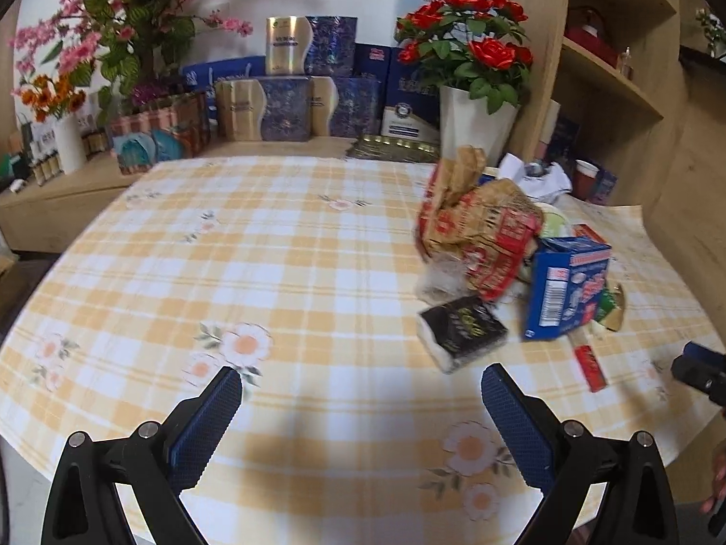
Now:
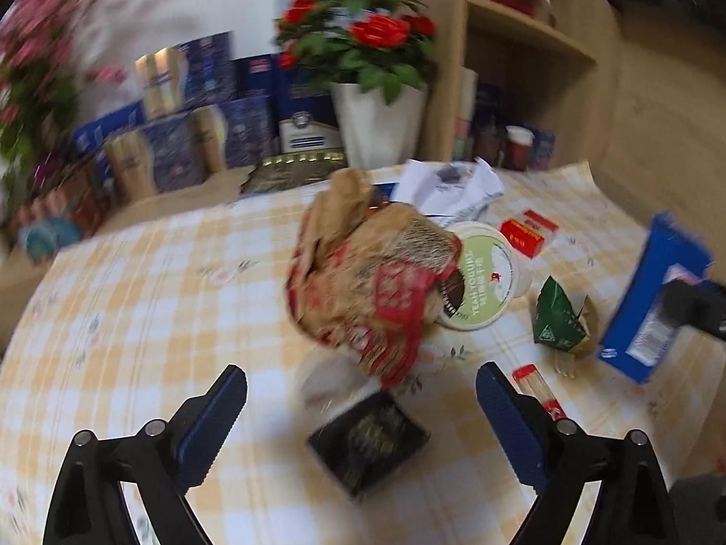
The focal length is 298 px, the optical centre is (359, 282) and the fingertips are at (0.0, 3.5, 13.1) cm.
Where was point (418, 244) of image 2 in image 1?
[518, 204]
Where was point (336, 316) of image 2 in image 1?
[460, 240]
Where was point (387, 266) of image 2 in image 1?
[510, 209]
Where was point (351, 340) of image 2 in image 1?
[466, 260]
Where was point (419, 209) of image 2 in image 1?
[518, 186]
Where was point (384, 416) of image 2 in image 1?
[477, 312]
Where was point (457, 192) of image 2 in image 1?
[539, 183]
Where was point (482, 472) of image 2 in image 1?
[536, 378]
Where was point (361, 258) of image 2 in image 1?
[481, 203]
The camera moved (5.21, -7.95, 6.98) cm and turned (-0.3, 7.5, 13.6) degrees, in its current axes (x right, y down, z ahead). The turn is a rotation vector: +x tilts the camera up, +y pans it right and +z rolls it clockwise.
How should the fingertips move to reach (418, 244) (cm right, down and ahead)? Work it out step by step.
Same point in image 1: (518, 204)
Lens distortion: too large to triangulate
Depth by eye ≈ 18.5 cm
Right of the camera = (x − centre x) × depth / focal length = (418 − 359) × 18.5 / 298 = 3.7 cm
Down from the camera = (y − centre y) × depth / focal length = (244 − 282) × 18.5 / 298 = -2.4 cm
From the fingertips = (right, down, depth) − fingertips = (3.7, -2.4, 18.5) − (0.0, 3.5, 13.1) = (3.7, -5.9, 5.4) cm
If I closed now, would that point be between the fingertips? no
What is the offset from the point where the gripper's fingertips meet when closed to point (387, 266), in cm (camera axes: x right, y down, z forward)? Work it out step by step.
Same point in image 1: (510, 209)
Lens distortion: too large to triangulate
Depth by eye ≈ 17.3 cm
Right of the camera = (x − centre x) × depth / focal length = (387 − 359) × 17.3 / 298 = 1.6 cm
Down from the camera = (y − centre y) × depth / focal length = (266 − 282) × 17.3 / 298 = -0.9 cm
From the fingertips = (right, down, depth) − fingertips = (1.6, -0.9, 17.3) − (0.0, 3.5, 13.1) = (1.6, -4.4, 4.2) cm
If I closed now, would that point be between the fingertips? no
